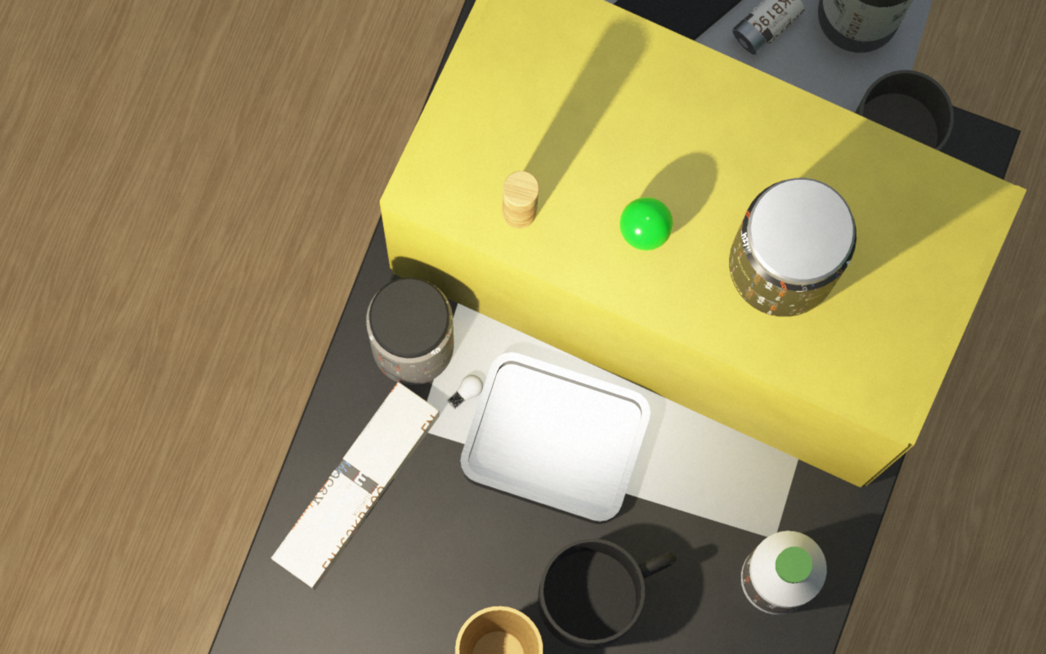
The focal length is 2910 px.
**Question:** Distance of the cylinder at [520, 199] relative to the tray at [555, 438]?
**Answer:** ~40 centimeters

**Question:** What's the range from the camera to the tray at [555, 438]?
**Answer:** ~258 centimeters

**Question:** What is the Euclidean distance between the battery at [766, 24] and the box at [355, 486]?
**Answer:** ~56 centimeters

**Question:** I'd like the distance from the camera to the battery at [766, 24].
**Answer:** ~262 centimeters

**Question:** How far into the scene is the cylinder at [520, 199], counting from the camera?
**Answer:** ~224 centimeters

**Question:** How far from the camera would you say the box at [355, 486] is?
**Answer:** ~254 centimeters

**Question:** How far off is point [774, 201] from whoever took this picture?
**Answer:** ~219 centimeters

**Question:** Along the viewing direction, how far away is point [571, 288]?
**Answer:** ~232 centimeters

